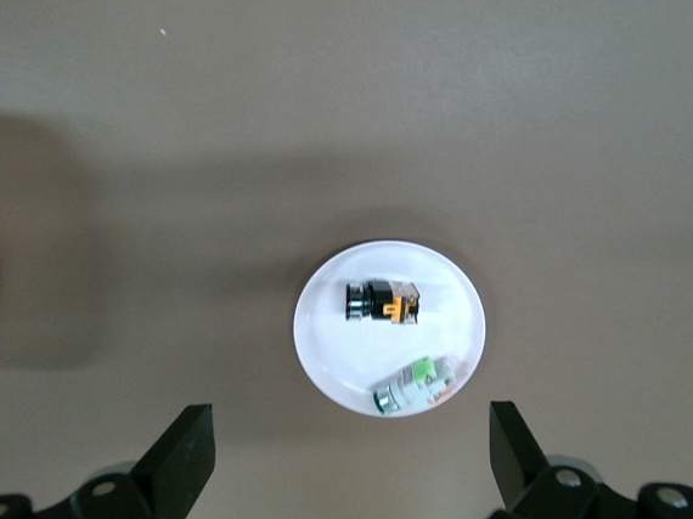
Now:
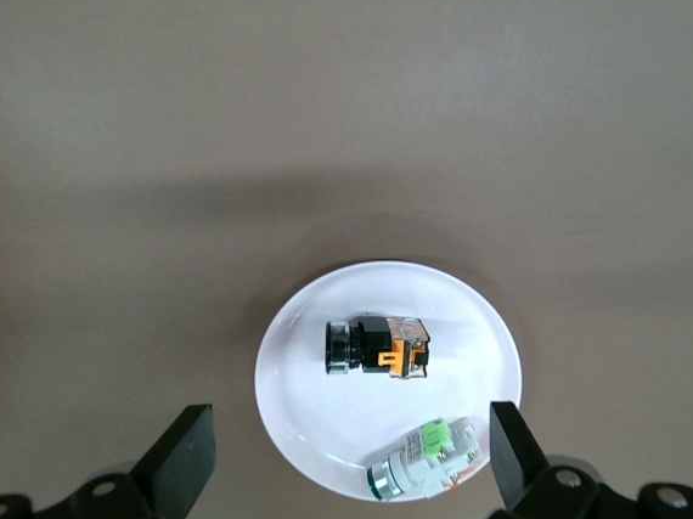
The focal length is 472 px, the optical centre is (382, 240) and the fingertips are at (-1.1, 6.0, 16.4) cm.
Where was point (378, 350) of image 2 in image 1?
[383, 303]
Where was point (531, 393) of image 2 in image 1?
[492, 338]
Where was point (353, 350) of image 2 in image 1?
[365, 304]
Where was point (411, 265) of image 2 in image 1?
[408, 244]
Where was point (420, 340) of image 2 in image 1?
[412, 297]
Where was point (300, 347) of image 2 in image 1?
[327, 302]
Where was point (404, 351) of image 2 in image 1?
[401, 305]
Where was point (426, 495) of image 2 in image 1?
[415, 409]
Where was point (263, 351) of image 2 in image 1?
[299, 306]
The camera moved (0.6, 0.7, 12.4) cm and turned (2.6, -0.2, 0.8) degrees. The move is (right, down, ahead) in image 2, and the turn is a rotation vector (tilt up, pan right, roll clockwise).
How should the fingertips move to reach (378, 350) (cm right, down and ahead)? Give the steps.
Same point in image 1: (383, 303)
Lens distortion: small
Without the rotation = (383, 303) rotated by (-2.6, 0.2, -0.8) degrees = (386, 325)
Shift in y = 325 - 350 = -25 px
Pixels from centre = 325 - 240 = 85 px
Depth = (focal length × move down - pixels from centre × move ahead) / shift = (472 × 0.7 - 85 × 12.4) / (-25) = (330.4 - 1054) / (-25) = -723.6 / (-25) = 28.9 cm
Right of the camera = (x - centre x) × depth / focal length = (378 - 382) × 28.9 / 472 = -0.2 cm
Down from the camera = (y - centre y) × depth / focal length = (350 - 240) × 28.9 / 472 = 6.7 cm
Offset = (right, down, depth) - fingertips = (-0.2, 6.7, 28.9) - (-1.1, 6.0, 16.4) = (0.9, 0.7, 12.5) cm
Between the fingers? no
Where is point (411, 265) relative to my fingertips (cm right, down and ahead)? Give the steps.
Same point in image 1: (408, 244)
Lens distortion: small
Without the rotation = (408, 244) rotated by (-2.6, 0.2, -0.8) degrees = (410, 265)
Shift in x = 410 - 411 = -1 px, too small to triangulate
Depth ≈ 31.0 cm
Right of the camera = (x - centre x) × depth / focal length = (411 - 382) × 31.0 / 472 = 1.9 cm
Down from the camera = (y - centre y) × depth / focal length = (265 - 240) × 31.0 / 472 = 1.6 cm
Offset = (right, down, depth) - fingertips = (1.9, 1.6, 31.0) - (-1.1, 6.0, 16.4) = (3.0, -4.4, 14.6) cm
Between the fingers? no
